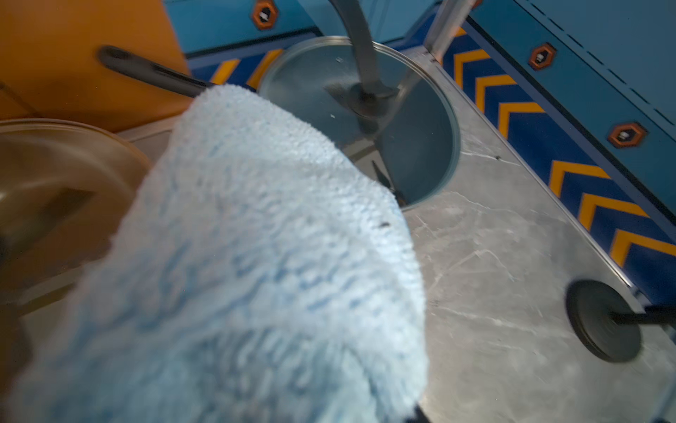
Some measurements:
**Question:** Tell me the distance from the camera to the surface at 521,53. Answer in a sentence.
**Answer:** The depth is 49.5 cm.

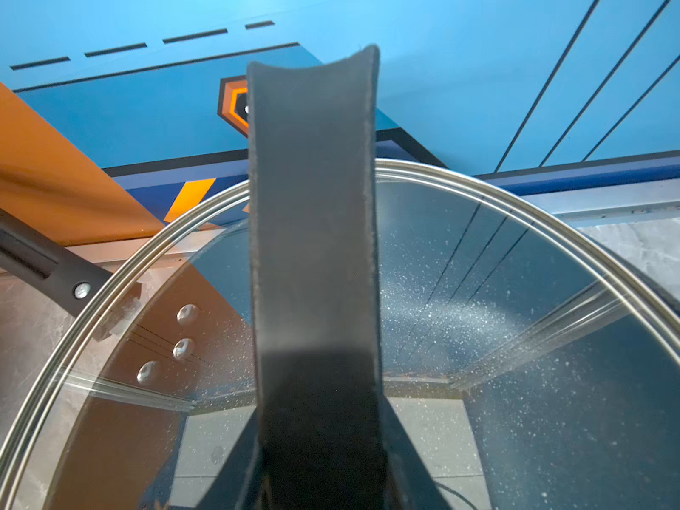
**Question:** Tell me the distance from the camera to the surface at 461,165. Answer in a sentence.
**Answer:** The depth is 24.9 cm.

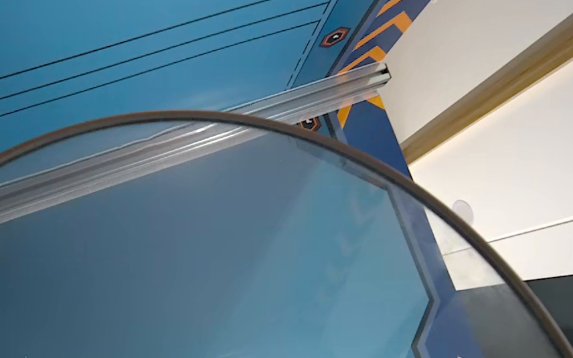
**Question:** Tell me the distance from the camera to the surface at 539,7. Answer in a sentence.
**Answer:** The depth is 182.3 cm.

